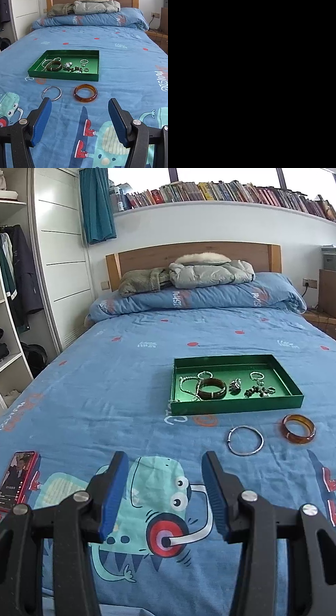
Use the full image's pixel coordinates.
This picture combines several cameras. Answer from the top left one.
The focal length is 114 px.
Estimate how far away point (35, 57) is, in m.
0.63
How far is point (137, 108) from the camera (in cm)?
29.6
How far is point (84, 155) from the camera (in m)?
0.21
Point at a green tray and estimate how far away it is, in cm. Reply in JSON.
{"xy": [62, 76], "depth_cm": 43.2}
